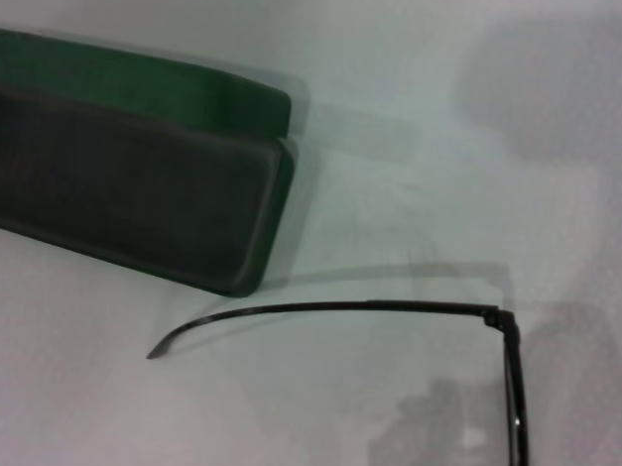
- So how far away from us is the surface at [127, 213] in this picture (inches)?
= 9.6
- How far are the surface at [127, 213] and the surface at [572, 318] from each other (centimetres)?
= 17.4
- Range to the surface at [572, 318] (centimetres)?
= 21.3
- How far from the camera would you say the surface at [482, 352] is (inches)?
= 8.7
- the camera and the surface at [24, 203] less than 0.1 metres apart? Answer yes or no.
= no
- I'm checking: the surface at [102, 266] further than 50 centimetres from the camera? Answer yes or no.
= no
